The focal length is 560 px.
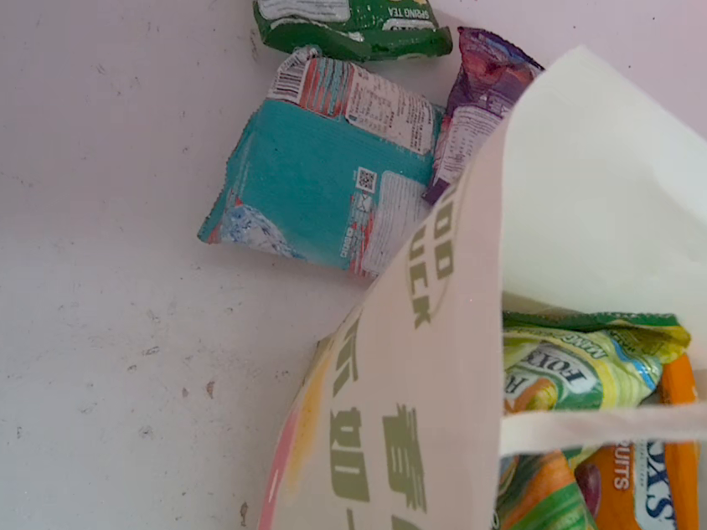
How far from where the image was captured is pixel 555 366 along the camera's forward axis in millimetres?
175

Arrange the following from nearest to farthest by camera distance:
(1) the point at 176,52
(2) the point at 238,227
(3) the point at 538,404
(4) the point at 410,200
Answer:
(3) the point at 538,404, (2) the point at 238,227, (4) the point at 410,200, (1) the point at 176,52

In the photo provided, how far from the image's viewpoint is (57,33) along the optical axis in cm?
34.7

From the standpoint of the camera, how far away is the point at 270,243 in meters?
0.31

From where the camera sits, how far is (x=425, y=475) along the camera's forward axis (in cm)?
9.9

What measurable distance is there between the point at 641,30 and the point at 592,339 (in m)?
0.41

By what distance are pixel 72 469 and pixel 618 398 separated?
0.840 ft

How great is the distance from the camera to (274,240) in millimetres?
314

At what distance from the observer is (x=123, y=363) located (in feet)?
1.03

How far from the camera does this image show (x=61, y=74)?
0.34m

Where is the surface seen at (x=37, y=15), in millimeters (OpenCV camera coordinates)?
(-168, -128, 346)

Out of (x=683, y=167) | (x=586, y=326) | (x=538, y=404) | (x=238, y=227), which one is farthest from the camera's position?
(x=238, y=227)

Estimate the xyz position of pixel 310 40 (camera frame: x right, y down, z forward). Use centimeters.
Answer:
(-2.3, -12.7, 35.4)

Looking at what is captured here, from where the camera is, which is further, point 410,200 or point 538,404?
point 410,200

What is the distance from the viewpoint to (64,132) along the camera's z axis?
33.4 centimetres

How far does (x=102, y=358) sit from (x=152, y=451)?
0.05 meters

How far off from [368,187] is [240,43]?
0.419 feet

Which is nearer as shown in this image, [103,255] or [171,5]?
[103,255]

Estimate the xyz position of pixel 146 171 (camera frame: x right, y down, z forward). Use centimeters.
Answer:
(-11.1, -4.8, 34.0)

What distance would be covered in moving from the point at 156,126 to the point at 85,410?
15.0cm

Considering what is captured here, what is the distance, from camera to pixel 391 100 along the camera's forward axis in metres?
0.34
